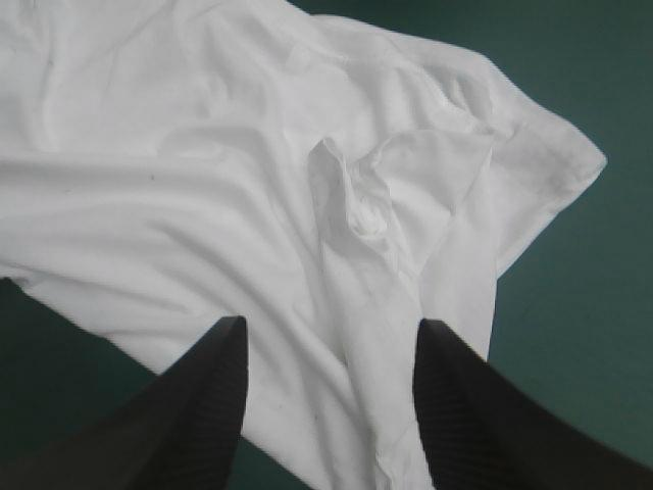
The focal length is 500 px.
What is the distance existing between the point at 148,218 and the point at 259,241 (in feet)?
0.28

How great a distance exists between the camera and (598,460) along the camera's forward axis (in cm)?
6.7

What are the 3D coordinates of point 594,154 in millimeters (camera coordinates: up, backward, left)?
(45, -342, -181)

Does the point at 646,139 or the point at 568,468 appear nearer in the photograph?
the point at 568,468

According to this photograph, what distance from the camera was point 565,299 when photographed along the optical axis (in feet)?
1.09

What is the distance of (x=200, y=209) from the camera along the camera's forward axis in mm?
371

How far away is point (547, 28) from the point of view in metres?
0.38

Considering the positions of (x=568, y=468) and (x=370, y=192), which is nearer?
(x=568, y=468)

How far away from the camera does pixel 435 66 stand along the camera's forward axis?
0.37 m

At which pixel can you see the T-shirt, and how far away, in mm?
(203, 152), 381 mm

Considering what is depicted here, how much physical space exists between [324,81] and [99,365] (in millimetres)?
267

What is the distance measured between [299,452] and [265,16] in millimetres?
321

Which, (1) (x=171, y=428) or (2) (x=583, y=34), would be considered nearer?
(1) (x=171, y=428)

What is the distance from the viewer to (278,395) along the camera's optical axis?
34.2cm

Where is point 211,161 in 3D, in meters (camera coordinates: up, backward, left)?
(0.045, -0.377, 0.085)

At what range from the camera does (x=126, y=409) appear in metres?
0.08

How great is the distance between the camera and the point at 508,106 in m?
0.36

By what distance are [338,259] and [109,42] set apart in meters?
0.26
